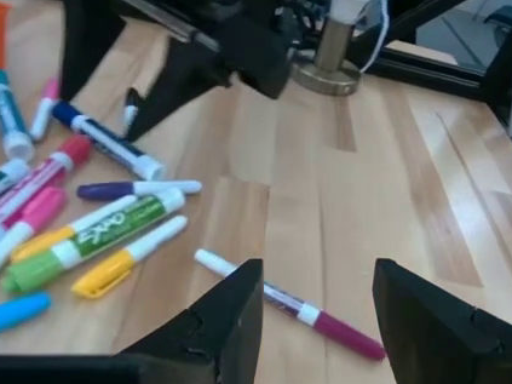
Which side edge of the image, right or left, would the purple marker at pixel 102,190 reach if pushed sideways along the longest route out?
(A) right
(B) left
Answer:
A
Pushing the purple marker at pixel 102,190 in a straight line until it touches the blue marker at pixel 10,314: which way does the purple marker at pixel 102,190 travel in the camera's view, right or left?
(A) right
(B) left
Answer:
B
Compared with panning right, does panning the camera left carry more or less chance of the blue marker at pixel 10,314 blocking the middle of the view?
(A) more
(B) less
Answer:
A
